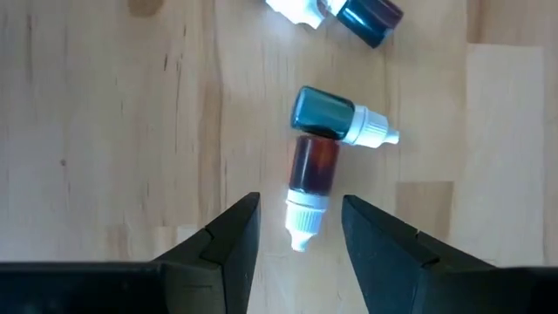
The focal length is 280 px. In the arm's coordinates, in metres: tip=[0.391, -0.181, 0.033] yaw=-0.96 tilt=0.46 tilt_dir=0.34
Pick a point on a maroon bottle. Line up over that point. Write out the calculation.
Maroon bottle: pixel (315, 166)
Going straight down, the gripper lands at: (304, 207)
Error right in the picture ≈ 0.003 m
Error up in the picture ≈ 0.017 m
Picture right, in the arm's axes = (cos(yaw), sin(yaw)) = (cos(-0.96), sin(-0.96)) = (0.574, -0.819)
Picture up, in the arm's axes = (-sin(yaw), cos(yaw)) = (0.819, 0.574)
Move = error right × picture right + error up × picture up = 0.003 × (0.574, -0.819) + 0.017 × (0.819, 0.574) = (0.016, 0.007) m
Goal = tip + move = (0.391, -0.181) + (0.016, 0.007) = (0.407, -0.174) m
Length of the move = √(0.016² + 0.007²) = 0.017 m
Already lined up (within 0.02 m)? 0.017 < 0.02, so yes
